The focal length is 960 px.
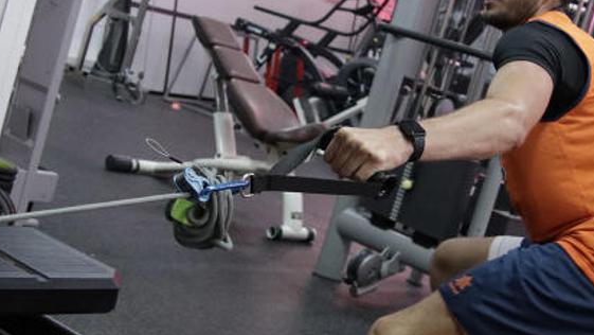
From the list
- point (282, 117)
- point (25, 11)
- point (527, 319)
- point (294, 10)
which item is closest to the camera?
point (527, 319)

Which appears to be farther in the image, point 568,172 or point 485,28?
point 485,28

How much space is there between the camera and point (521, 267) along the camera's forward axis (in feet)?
6.11

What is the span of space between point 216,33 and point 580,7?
170 cm

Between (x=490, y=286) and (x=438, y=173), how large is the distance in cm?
186

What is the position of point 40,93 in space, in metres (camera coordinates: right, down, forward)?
(-0.86, -0.25, 3.22)

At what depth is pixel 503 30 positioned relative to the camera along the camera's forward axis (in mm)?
2066

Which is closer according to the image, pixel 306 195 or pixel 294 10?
pixel 306 195

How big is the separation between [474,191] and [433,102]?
43 centimetres

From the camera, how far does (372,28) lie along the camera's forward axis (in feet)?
26.8

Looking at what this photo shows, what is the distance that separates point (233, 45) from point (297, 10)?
15.6 ft

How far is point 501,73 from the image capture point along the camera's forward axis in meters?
1.70

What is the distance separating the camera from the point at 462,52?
3.51 meters

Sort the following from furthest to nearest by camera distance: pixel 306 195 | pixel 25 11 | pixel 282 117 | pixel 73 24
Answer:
pixel 306 195
pixel 282 117
pixel 73 24
pixel 25 11

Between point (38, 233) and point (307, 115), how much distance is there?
3.45 m

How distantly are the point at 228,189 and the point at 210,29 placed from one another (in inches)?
129

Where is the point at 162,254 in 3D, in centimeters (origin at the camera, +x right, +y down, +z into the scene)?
(-50, 32, 356)

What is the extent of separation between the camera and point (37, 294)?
73.6 inches

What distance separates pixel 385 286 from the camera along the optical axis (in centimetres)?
424

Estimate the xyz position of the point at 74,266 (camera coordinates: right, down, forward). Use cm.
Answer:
(-47, 21, 204)

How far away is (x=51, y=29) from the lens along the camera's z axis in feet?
10.5

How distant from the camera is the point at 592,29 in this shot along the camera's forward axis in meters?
4.35
